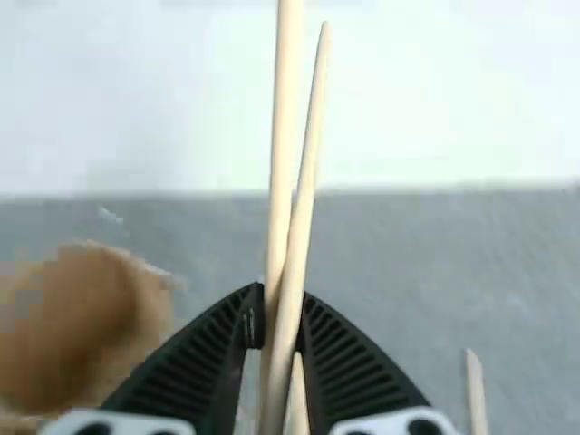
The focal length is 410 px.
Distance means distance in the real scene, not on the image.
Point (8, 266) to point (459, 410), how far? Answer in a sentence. My estimate is 42.5cm.
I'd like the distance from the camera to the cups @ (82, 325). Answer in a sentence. It's about 18.5cm away.
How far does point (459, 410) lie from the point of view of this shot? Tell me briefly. Somewhere near 31.4cm.
